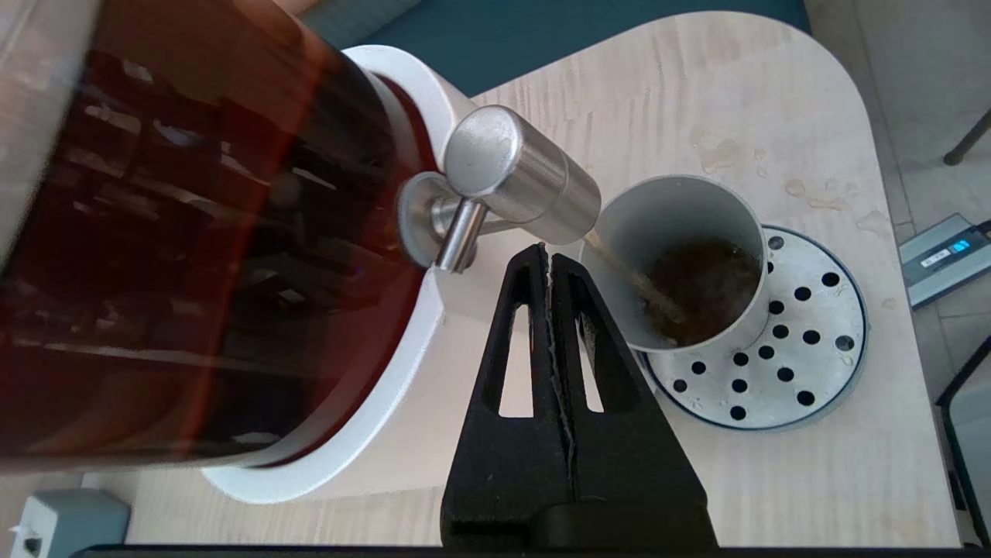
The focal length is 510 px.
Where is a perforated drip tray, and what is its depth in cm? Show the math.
Pixel: (772, 386)
Edges: (700, 417), (845, 269)
Apparent size = √((845 - 700)² + (417 - 269)²) = 207 px
Actual size ≈ 11.3 cm
Distance from the camera = focal length · actual size / apparent size = 510 · 11.3 / 207 = 27.8 cm
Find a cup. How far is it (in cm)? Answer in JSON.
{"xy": [676, 210], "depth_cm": 24.9}
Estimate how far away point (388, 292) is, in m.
0.182
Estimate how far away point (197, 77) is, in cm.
13.5
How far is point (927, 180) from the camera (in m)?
0.882
